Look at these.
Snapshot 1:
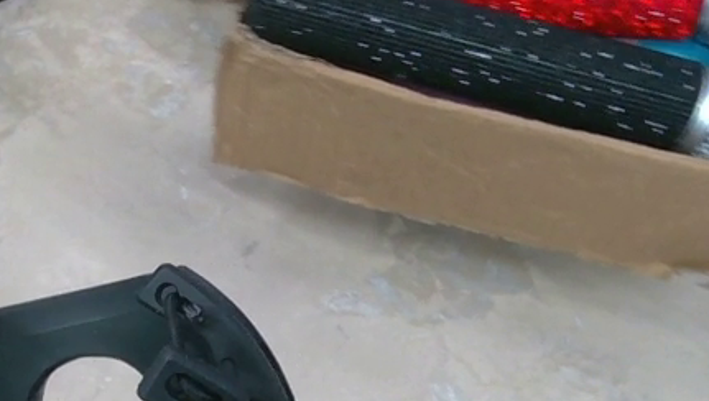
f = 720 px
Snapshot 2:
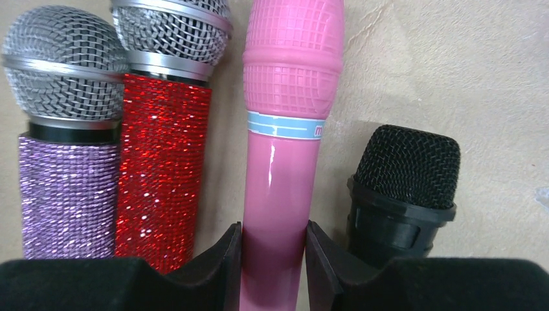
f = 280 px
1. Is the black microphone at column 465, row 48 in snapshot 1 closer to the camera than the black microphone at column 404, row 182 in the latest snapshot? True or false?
false
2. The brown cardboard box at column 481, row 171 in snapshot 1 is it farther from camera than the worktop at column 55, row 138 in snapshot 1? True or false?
false
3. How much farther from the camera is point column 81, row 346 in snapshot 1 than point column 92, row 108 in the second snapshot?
21 mm
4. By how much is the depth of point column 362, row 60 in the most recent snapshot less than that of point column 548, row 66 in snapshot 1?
146 mm
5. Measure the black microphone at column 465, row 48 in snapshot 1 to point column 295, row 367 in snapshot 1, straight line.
194 mm
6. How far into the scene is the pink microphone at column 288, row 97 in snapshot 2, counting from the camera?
106 mm
